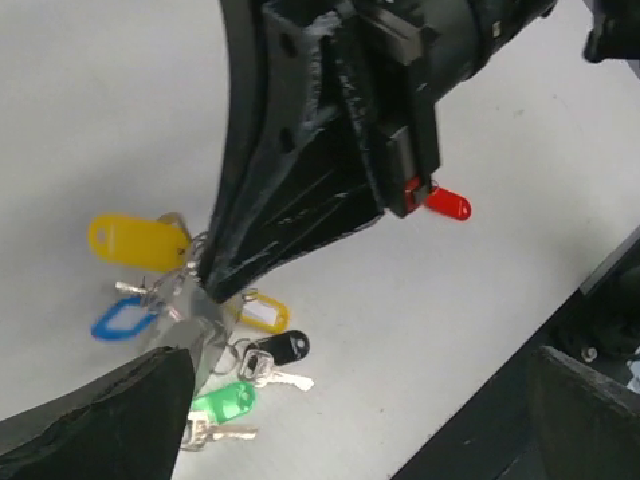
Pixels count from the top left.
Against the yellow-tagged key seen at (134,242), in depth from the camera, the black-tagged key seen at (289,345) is farther.
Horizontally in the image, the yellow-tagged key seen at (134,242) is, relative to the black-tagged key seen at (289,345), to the left.
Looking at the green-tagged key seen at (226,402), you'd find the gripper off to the right in this shot.
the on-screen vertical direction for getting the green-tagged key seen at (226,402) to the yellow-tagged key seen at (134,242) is up
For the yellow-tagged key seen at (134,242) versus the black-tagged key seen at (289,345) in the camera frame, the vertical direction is up.
